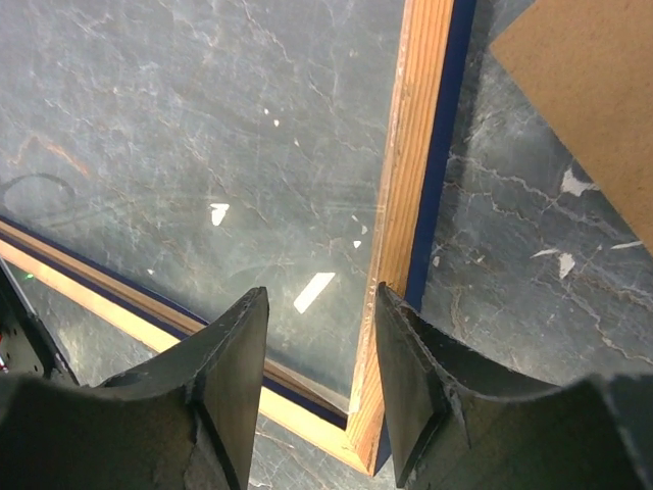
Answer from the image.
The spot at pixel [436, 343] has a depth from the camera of 9.3 centimeters.
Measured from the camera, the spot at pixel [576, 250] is 13.5 centimeters away.
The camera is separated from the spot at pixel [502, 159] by 14.2 centimeters.
